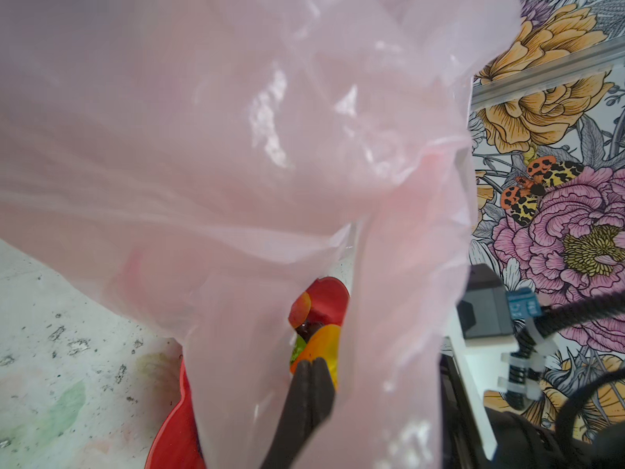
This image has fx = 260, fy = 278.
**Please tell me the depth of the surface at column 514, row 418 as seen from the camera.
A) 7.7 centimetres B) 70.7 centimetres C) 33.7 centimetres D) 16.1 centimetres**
D) 16.1 centimetres

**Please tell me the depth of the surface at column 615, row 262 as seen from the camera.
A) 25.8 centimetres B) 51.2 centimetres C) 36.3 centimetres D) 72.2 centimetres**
B) 51.2 centimetres

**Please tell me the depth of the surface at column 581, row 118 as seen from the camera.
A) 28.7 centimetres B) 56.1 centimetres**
B) 56.1 centimetres

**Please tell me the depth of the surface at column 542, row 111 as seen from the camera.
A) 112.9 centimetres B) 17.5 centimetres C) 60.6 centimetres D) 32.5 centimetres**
C) 60.6 centimetres

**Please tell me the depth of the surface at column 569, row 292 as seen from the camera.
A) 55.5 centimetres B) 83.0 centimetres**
A) 55.5 centimetres

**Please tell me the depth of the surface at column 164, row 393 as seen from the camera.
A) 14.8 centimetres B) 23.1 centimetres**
B) 23.1 centimetres

